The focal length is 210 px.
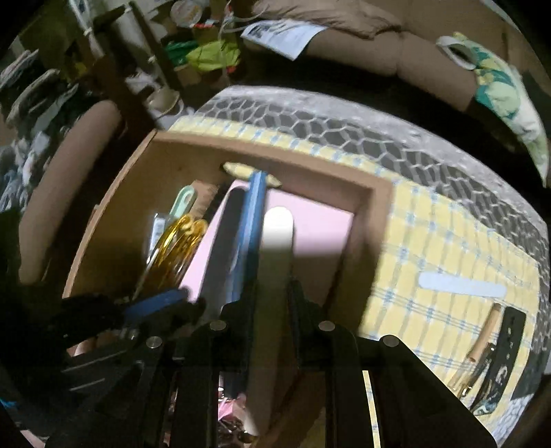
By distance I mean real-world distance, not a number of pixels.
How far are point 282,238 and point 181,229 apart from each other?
9.3cm

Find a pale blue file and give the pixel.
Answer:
[461,284]

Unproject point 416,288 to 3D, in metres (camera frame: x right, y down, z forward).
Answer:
(0.151, 0.062, 0.176)

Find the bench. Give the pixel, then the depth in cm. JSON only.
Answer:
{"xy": [430, 241], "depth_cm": 18.9}

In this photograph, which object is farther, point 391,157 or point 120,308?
point 391,157

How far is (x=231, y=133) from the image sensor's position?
28.7 cm

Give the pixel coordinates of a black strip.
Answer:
(510,341)

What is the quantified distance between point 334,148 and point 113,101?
74.1 cm

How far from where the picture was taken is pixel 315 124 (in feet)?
0.91

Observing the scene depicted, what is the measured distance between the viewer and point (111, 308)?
0.11 m

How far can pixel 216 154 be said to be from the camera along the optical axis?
17.4 centimetres

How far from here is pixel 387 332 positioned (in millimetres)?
166

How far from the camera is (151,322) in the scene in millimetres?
101

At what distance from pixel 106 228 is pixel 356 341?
220 millimetres

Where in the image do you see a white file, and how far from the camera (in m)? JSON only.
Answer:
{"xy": [276, 241], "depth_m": 0.141}

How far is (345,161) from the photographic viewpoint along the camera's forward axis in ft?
0.79

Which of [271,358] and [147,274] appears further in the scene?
[147,274]

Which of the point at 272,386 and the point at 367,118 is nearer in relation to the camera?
the point at 272,386

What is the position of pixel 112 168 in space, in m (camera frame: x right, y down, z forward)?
(-0.568, -0.215, 0.583)

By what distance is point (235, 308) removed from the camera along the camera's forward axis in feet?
0.30

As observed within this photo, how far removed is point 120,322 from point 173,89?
1250 mm
